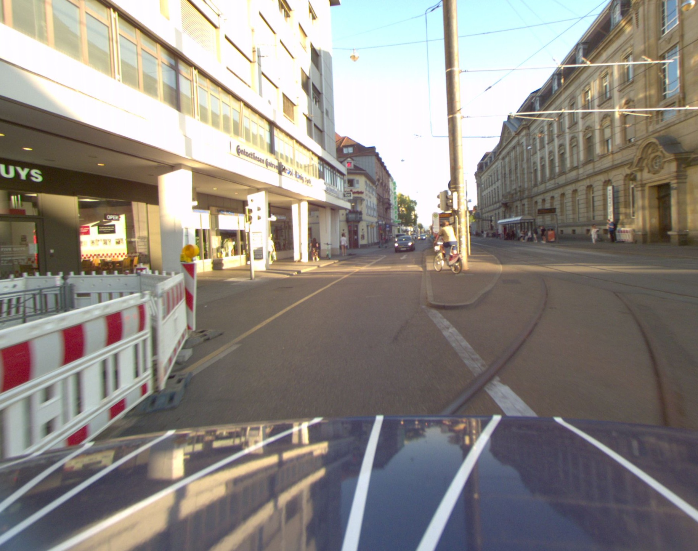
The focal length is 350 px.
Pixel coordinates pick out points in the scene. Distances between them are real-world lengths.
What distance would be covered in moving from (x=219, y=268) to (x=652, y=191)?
2811 centimetres

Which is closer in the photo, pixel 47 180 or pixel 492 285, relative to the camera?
pixel 492 285

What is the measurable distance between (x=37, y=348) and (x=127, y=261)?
31.6 feet

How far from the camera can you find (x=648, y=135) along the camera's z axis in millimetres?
19803

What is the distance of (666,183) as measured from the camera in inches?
855

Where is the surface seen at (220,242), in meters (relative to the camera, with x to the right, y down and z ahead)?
(-8.85, -2.36, 25.11)

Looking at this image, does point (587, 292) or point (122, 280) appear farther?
point (122, 280)

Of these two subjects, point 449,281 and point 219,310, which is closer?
point 219,310

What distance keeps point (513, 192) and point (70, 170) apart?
58.8 m

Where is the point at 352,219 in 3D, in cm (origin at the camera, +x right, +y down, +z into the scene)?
(68, -764, 4621)

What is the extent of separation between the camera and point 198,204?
18417 mm

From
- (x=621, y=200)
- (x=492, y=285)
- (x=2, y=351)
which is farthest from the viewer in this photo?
(x=621, y=200)

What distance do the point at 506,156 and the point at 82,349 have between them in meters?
68.6

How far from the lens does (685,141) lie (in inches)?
708

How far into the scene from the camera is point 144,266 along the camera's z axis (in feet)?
52.8

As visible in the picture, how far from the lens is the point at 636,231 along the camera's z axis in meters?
23.3

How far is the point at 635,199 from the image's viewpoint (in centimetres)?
2315

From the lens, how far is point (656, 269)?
10820 mm

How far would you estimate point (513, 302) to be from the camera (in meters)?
7.54

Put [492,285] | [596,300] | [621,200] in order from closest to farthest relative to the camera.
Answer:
1. [596,300]
2. [492,285]
3. [621,200]

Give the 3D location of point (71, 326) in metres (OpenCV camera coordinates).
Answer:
(-5.15, 0.92, 7.18)

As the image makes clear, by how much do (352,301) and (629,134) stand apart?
95.7 feet

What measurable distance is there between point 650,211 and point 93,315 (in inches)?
1154
